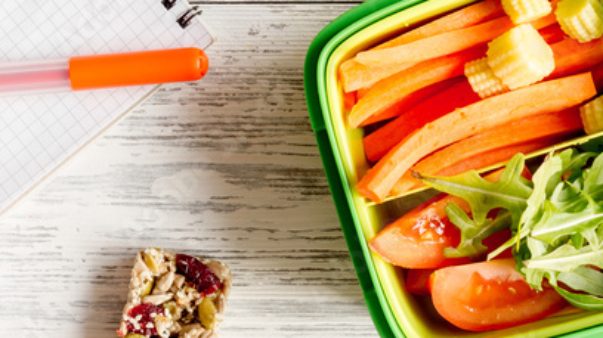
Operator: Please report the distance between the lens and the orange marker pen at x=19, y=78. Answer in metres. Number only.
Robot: 0.49
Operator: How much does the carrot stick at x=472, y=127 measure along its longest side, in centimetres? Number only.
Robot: 8
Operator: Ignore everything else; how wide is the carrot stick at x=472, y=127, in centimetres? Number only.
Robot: 1
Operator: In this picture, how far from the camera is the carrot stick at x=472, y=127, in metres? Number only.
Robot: 0.46
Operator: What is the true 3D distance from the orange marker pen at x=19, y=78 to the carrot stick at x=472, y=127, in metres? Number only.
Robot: 0.16
